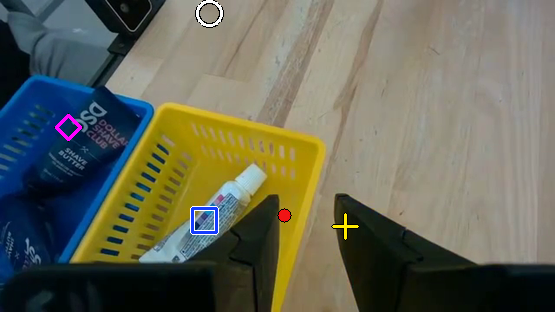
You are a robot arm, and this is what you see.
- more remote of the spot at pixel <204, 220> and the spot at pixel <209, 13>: spot at pixel <209, 13>
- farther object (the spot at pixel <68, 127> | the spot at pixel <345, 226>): spot at pixel <68, 127>
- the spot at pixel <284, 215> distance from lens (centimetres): 20
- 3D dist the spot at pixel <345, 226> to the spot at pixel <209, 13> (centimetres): 29
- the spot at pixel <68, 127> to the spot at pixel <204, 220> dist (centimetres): 11
